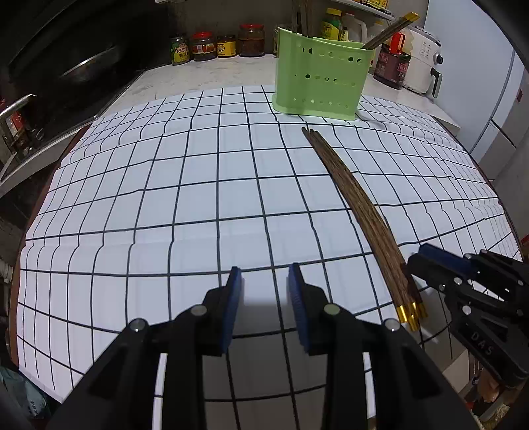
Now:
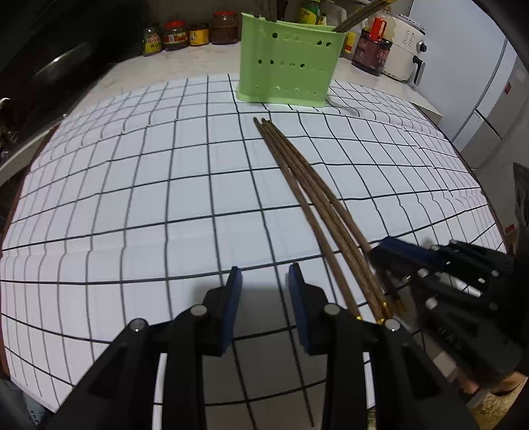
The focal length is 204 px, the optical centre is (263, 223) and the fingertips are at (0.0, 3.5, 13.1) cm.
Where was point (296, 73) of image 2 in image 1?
[329, 87]
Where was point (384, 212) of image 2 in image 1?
[413, 218]
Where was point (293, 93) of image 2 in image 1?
[327, 106]
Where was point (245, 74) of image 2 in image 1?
[282, 87]
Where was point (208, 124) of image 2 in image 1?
[251, 132]
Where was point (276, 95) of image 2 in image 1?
[311, 108]
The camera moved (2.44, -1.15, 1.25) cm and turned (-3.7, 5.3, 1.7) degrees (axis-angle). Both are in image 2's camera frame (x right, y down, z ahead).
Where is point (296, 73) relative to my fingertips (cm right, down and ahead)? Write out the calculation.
In image 1: (329, 87)
Lens distortion: too large to triangulate
Depth ~ 22.3 cm
Right of the camera ~ 4.4 cm
Down from the camera ~ -20.6 cm
Offset = (right, down, depth) - fingertips = (4.4, -20.6, 22.3) - (0.0, 3.5, 13.1) = (4.4, -24.1, 9.2) cm
Between the fingers? no
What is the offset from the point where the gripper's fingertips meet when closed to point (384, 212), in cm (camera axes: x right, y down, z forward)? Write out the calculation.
In image 1: (413, 218)
Lens distortion: too large to triangulate
Depth ~ 18.4 cm
Right of the camera ~ 12.5 cm
Down from the camera ~ -1.1 cm
Offset = (right, down, depth) - fingertips = (12.5, -1.1, 18.4) - (0.0, 3.5, 13.1) = (12.5, -4.6, 5.3) cm
Between the fingers? no
